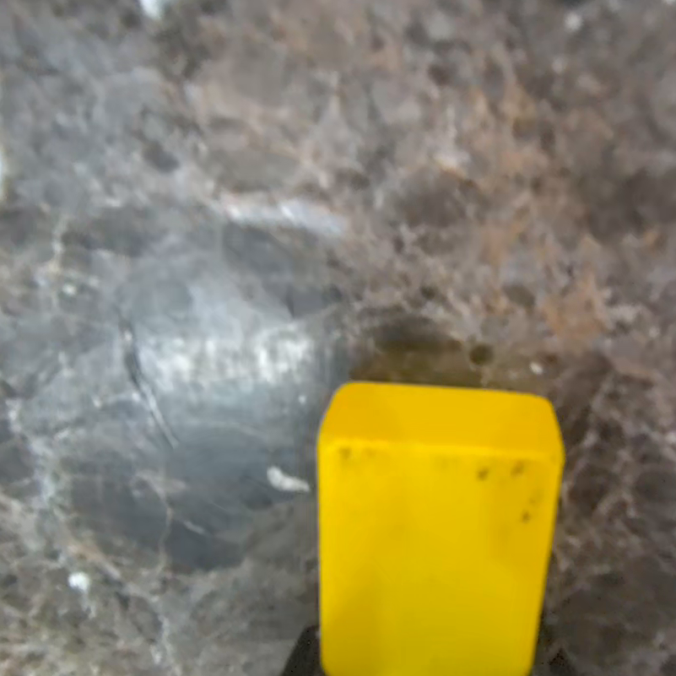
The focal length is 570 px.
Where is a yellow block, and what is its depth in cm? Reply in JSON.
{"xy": [437, 462], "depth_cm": 7.0}
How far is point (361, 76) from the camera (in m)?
0.068
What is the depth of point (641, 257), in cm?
7.3
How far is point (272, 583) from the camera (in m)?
0.096
